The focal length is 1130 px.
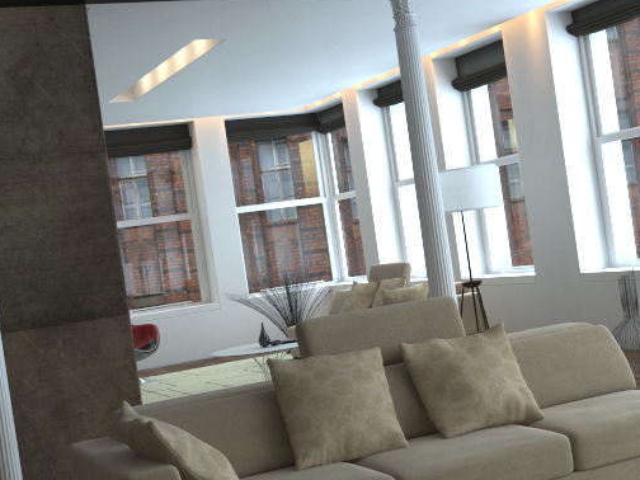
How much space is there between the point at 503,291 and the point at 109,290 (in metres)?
5.23

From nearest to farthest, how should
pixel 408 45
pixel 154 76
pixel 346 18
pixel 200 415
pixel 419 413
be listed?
pixel 200 415, pixel 419 413, pixel 408 45, pixel 346 18, pixel 154 76

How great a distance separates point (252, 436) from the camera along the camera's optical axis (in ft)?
14.9

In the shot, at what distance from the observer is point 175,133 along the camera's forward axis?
14415 mm

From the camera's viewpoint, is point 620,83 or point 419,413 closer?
point 419,413

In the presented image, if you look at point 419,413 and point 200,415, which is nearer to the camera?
point 200,415

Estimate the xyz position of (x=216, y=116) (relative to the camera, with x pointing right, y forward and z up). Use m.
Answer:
(-1.29, 14.11, 1.55)

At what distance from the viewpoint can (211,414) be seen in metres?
4.54

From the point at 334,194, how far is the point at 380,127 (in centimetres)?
190

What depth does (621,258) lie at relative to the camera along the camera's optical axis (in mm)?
9896

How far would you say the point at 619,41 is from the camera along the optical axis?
9628 millimetres

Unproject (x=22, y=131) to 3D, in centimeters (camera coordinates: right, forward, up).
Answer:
(-176, 671, 64)

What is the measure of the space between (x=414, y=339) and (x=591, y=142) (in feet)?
18.3

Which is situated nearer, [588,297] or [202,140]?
[588,297]

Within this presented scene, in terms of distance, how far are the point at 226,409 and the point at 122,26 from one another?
4.30 m

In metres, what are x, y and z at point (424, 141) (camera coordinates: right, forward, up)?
(0.70, 7.46, 0.65)

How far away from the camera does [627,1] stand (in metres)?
9.34

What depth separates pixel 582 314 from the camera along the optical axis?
997 cm

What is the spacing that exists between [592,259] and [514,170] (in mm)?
1596

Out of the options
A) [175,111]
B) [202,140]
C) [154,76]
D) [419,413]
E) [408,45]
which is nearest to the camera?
[419,413]

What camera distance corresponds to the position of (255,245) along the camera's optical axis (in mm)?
14843

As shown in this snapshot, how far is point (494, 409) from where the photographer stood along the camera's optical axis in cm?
473

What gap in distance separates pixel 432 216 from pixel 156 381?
216 inches
